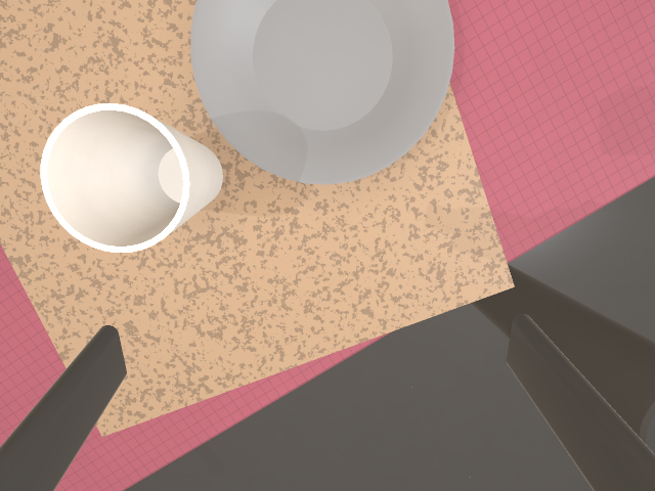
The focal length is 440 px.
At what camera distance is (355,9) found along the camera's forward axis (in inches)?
11.39

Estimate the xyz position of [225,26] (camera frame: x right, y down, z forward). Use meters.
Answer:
(-0.065, -0.141, 0.282)

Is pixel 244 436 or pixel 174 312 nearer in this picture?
pixel 174 312

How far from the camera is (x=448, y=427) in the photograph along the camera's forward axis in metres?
1.17

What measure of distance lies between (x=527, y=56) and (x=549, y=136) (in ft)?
0.19

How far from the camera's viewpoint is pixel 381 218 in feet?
1.04

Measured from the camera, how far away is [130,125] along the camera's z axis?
22.8cm

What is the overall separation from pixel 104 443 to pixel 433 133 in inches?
13.69

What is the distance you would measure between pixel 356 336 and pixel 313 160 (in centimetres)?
13.6

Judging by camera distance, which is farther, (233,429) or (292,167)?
(233,429)

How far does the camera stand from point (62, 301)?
1.073 feet

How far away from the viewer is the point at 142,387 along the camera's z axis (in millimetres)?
340

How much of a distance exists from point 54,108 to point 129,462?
0.903ft

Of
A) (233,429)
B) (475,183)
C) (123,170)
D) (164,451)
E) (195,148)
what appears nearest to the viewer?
(195,148)

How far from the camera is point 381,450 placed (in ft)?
3.86

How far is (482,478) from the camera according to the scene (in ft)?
3.92

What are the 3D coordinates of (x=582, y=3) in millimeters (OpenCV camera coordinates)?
(172, -163, 295)
